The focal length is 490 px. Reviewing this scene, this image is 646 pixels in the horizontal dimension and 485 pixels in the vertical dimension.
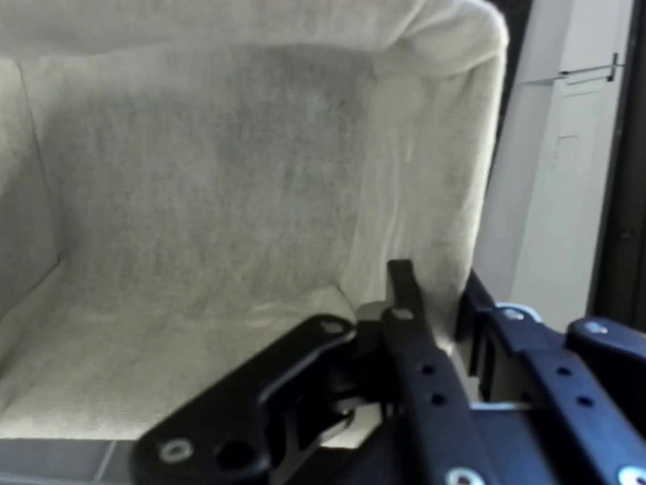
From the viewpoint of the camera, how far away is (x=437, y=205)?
0.437ft

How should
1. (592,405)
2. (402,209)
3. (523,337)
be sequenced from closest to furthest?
(592,405) < (523,337) < (402,209)

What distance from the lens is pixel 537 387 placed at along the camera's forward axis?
0.092 m

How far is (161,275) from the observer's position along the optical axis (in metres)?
0.218

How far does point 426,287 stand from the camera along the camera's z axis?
0.470ft

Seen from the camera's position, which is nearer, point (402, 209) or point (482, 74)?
point (482, 74)

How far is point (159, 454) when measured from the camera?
0.265 feet

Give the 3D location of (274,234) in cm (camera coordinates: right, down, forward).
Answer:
(-2.1, -0.4, 21.4)

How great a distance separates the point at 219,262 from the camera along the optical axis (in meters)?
0.217

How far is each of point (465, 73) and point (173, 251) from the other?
14.5 cm

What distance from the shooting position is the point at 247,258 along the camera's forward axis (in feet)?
0.711

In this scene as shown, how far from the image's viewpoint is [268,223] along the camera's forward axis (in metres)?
0.212

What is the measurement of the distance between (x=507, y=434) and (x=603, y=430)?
0.016m

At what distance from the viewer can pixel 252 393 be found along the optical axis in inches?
3.75

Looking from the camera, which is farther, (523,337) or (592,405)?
(523,337)

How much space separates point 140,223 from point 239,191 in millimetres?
45

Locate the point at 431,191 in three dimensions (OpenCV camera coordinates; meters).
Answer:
(0.030, -0.014, 0.136)

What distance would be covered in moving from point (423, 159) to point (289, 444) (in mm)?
84

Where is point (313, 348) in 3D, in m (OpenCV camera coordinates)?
(-0.002, 0.024, 0.110)

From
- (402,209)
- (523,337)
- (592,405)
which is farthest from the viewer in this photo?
(402,209)

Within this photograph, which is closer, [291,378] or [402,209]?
[291,378]

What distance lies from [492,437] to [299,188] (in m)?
0.139
